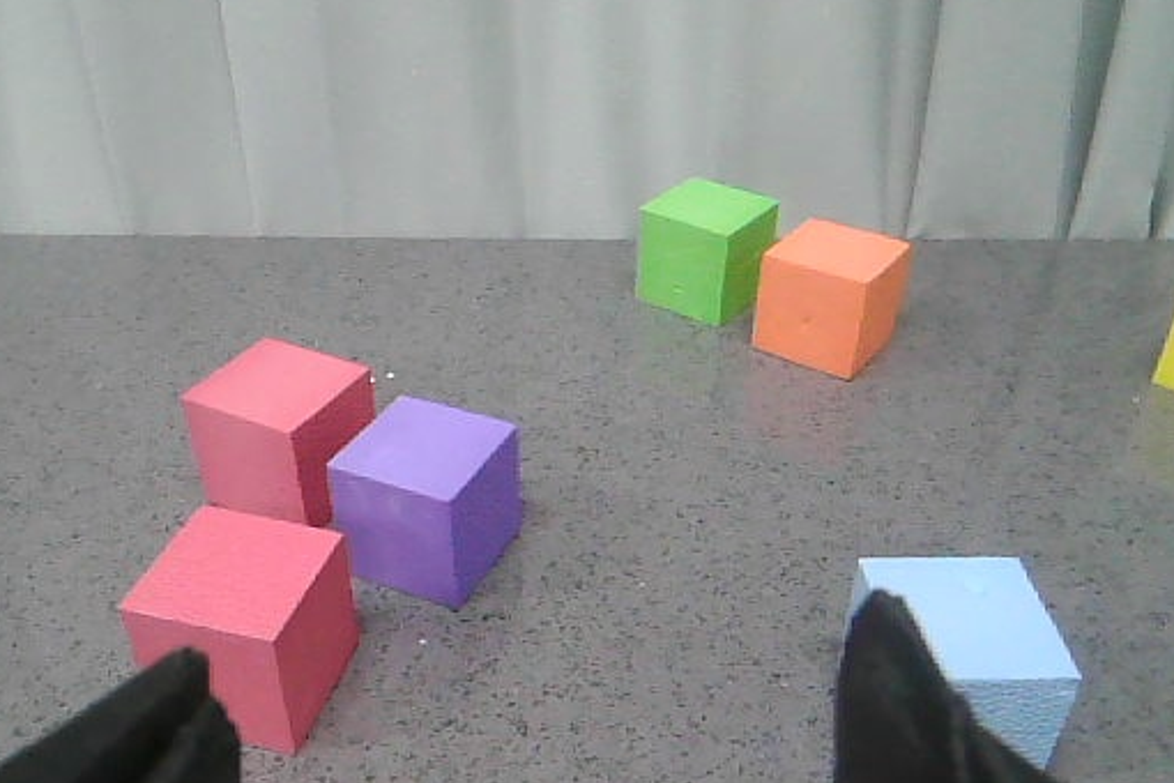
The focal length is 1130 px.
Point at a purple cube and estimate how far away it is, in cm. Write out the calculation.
Location: (424, 489)
Edges: (397, 589), (449, 407)
Size in the image = √((449 − 397)² + (589 − 407)²) = 189 px
Real size ≈ 8.2 cm
Distance = focal length × real size ÷ size in the image = 1130 × 8.2 ÷ 189 = 49.0 cm
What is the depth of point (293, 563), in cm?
41.8
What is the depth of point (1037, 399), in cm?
61.3
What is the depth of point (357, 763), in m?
0.421
